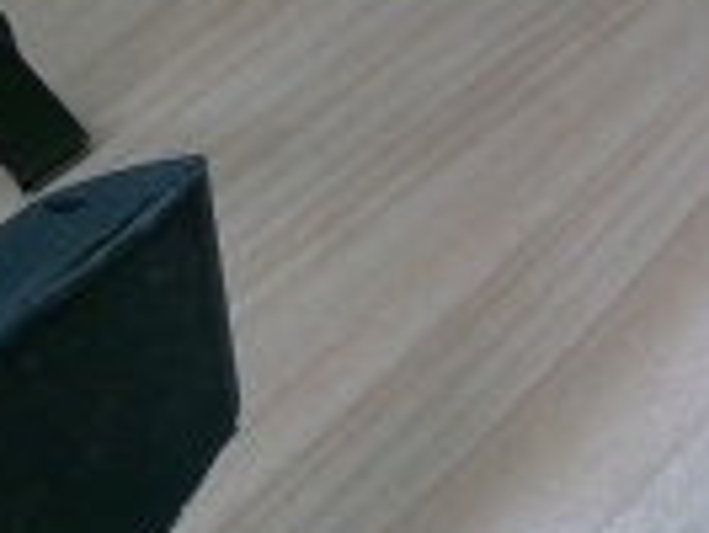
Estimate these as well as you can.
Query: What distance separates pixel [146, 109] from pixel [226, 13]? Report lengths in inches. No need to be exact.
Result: 1 inch
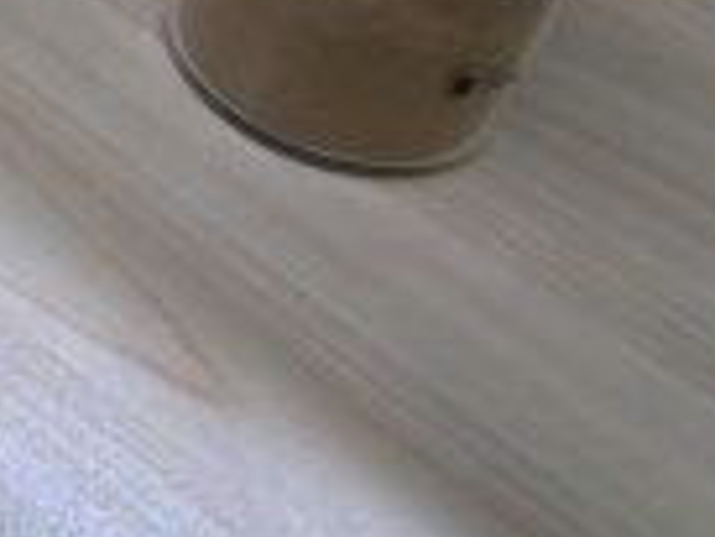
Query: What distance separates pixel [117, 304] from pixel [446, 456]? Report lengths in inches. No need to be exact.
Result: 2 inches
